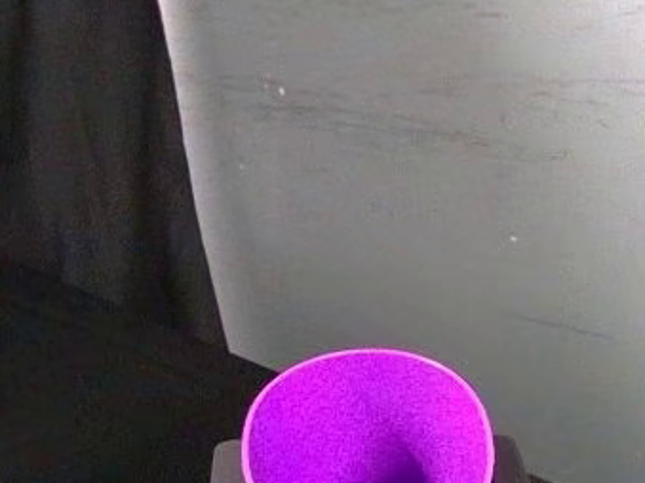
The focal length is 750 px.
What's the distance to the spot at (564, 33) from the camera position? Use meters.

0.687

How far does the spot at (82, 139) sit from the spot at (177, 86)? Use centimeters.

15.7

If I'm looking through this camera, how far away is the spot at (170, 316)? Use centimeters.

104.0

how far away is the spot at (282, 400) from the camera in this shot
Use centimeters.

16.4

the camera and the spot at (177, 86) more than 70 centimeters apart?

Yes.

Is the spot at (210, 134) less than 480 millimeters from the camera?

No.

